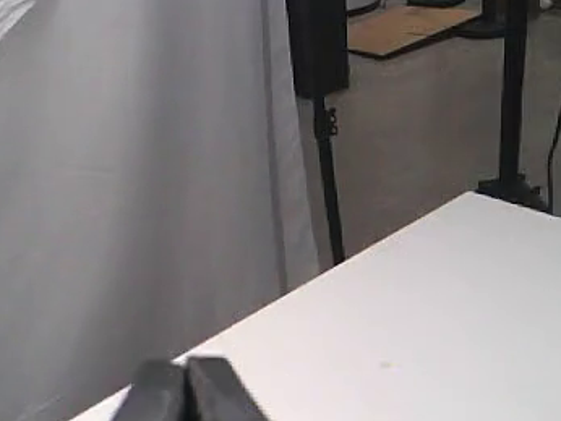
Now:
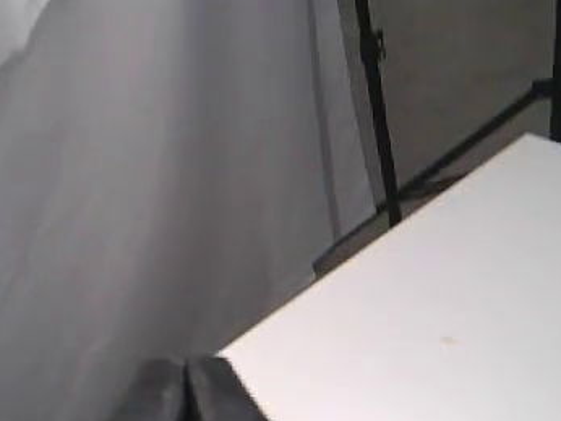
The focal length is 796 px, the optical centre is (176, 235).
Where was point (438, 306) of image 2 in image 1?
[379, 333]
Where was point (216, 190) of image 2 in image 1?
[166, 252]
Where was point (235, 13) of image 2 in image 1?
[198, 78]
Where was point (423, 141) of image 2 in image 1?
hidden
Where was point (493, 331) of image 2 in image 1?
[434, 356]
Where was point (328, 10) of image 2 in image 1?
[287, 91]
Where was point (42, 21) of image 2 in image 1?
[6, 53]
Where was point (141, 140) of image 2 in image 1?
[94, 188]
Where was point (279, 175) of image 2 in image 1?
[230, 247]
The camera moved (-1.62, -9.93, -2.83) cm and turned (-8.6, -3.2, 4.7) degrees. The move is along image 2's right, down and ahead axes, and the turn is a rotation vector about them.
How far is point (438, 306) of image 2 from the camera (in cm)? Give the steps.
Same point in image 1: (379, 333)
Lens distortion: small
Corrected for the turn = (379, 333) rotated by (8.6, 3.2, -4.7) degrees = (428, 195)
Disparity in y = 195 − 306 = -111 px
Pixels from centre = 195 − 235 = -40 px
Depth = (focal length × move down − pixels from centre × move ahead) ÷ disparity = (796 × (-9.93) − (-40) × (-2.83)) ÷ (-111) = (-7904.28 − 113.2) ÷ (-111) = -8017.48 ÷ (-111) = 72.2 cm
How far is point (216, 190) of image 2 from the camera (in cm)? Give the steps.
Same point in image 1: (166, 252)
Lens distortion: small
Corrected for the turn = (166, 252) rotated by (8.6, 3.2, -4.7) degrees = (207, 131)
Disparity in y = 131 − 190 = -59 px
Pixels from centre = 131 − 235 = -104 px
Depth = (focal length × move down − pixels from centre × move ahead) ÷ disparity = (796 × (-9.93) − (-104) × (-2.83)) ÷ (-59) = (-7904.28 − 294.32) ÷ (-59) = -8198.6 ÷ (-59) = 139.0 cm
